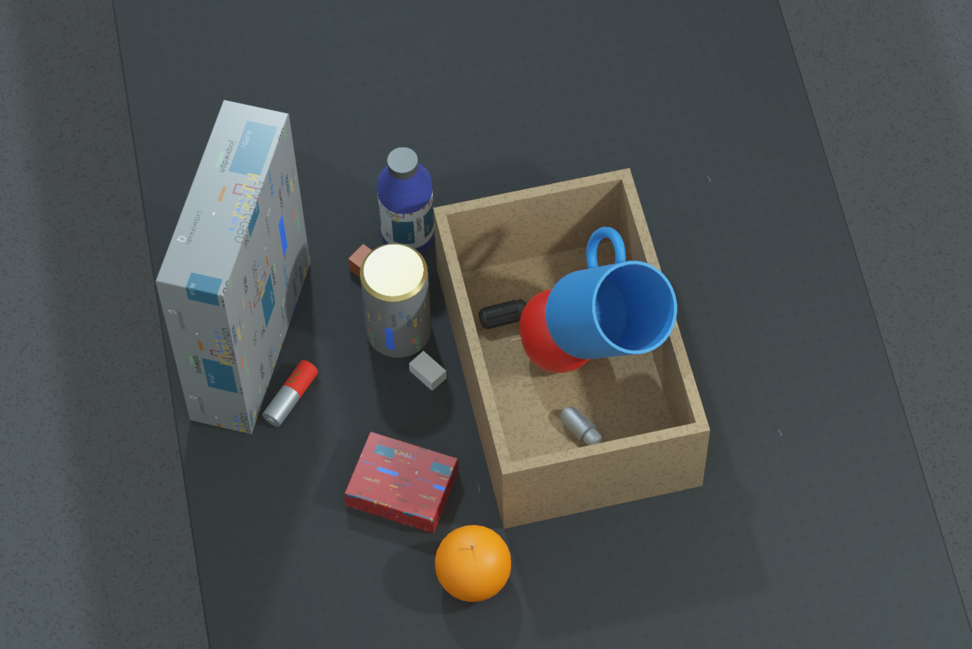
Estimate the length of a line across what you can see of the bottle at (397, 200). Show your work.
True size ~ 5.4 cm
Opposite edges: (378, 202), (432, 199)
Size in the image = sqrt((432 - 378)**2 + (202 - 199)**2) = 54 px
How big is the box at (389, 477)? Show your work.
True size ~ 9.5 cm
Opposite edges: (356, 467), (448, 496)
Size in the image = sqrt((448 - 356)**2 + (496 - 467)**2) = 96 px
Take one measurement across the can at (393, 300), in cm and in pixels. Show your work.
True size ~ 6.5 cm
Opposite edges: (363, 302), (429, 298)
Size in the image = sqrt((429 - 363)**2 + (302 - 298)**2) = 66 px
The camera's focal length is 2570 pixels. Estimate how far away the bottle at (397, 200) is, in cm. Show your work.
Distance = focal length * true size / size in the image = 2570 * 5.4 / 54 = 257.0 cm
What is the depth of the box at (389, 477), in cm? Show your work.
Distance = focal length * true size / size in the image = 2570 * 9.5 / 96 = 254.3 cm
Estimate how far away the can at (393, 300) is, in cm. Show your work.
Distance = focal length * true size / size in the image = 2570 * 6.5 / 66 = 253.1 cm
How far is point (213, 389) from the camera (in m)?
2.486
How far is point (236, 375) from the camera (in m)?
2.445
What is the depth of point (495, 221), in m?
2.566
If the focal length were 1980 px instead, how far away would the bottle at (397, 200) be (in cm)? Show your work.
Distance = focal length * true size / size in the image = 1980 * 5.4 / 54 = 198.0 cm
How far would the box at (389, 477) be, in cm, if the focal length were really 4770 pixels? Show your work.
Distance = focal length * true size / size in the image = 4770 * 9.5 / 96 = 472.0 cm
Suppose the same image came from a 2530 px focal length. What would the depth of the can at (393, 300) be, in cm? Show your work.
Distance = focal length * true size / size in the image = 2530 * 6.5 / 66 = 249.2 cm
